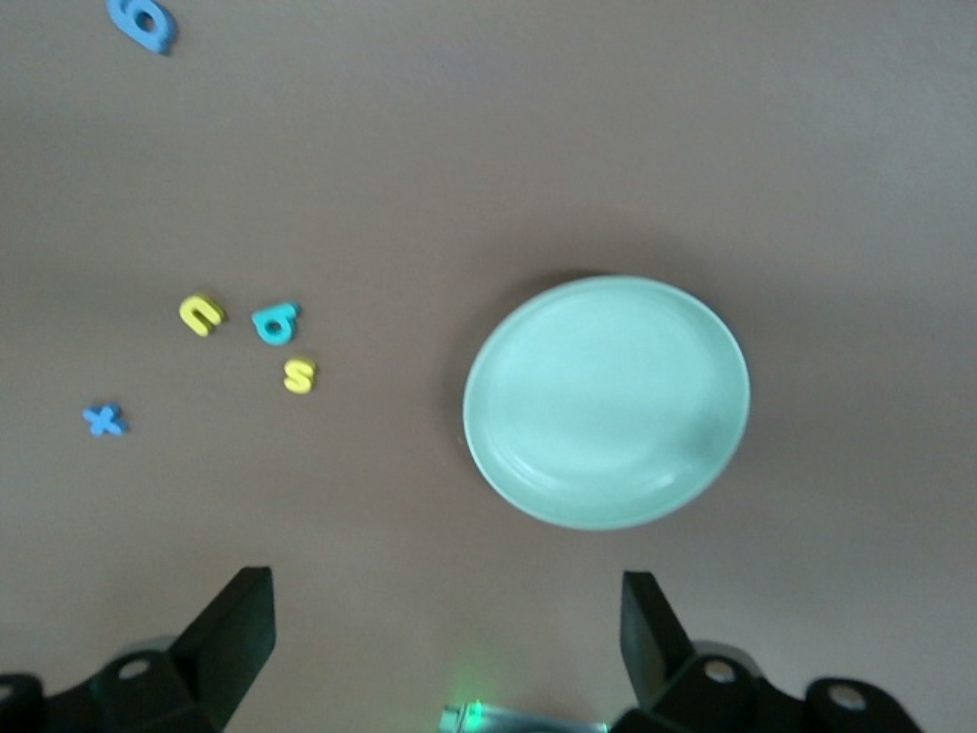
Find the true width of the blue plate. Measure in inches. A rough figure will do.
Approximately 8 inches.

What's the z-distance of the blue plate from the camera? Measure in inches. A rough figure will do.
Around 17 inches.

